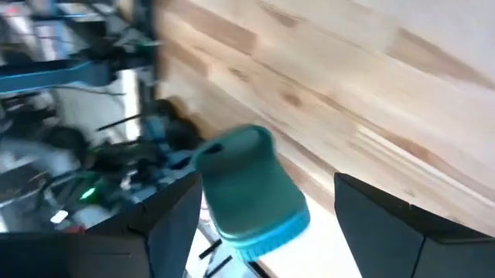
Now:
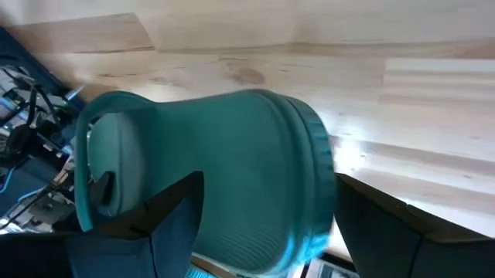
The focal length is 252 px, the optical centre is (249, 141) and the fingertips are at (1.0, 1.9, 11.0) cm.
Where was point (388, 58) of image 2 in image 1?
[361, 125]
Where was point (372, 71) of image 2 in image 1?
[351, 127]
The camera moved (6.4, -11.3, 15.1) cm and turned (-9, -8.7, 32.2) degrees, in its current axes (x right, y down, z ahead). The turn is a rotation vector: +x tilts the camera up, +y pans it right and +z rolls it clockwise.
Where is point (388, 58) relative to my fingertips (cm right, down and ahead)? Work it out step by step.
In image 1: (361, 125)
Lens distortion: small
Without the rotation = (361, 125) rotated by (9, 8.7, -32.2) degrees = (373, 7)
Disparity in y = 7 - 58 = -51 px
Pixels from centre = 7 - 141 = -134 px
Depth = (focal length * move down - pixels from centre * move ahead) / disparity = (252 * (-11.3) - (-134) * 15.1) / (-51) = (-2847.6 - (-2023.4)) / (-51) = -824.2 / (-51) = 16.2 cm
Right of the camera ~ 9.0 cm
Down from the camera ~ -5.5 cm
Offset = (right, down, depth) - fingertips = (9.0, -5.5, 16.2) - (1.0, 1.9, 11.0) = (8.0, -7.4, 5.2) cm
Between the fingers? no
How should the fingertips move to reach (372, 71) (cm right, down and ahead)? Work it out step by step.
In image 1: (351, 127)
Lens distortion: small
Without the rotation = (351, 127) rotated by (9, 8.7, -32.2) degrees = (364, 16)
Disparity in y = 16 - 71 = -55 px
Pixels from centre = 16 - 141 = -125 px
Depth = (focal length * move down - pixels from centre * move ahead) / disparity = (252 * (-11.3) - (-125) * 15.1) / (-55) = (-2847.6 - (-1887.5)) / (-55) = -960.1 / (-55) = 17.5 cm
Right of the camera = (x - centre x) * depth / focal length = (372 - 249) * 17.5 / 252 = 8.5 cm
Down from the camera = (y - centre y) * depth / focal length = (71 - 141) * 17.5 / 252 = -4.9 cm
Offset = (right, down, depth) - fingertips = (8.5, -4.9, 17.5) - (1.0, 1.9, 11.0) = (7.5, -6.8, 6.5) cm
Between the fingers? no
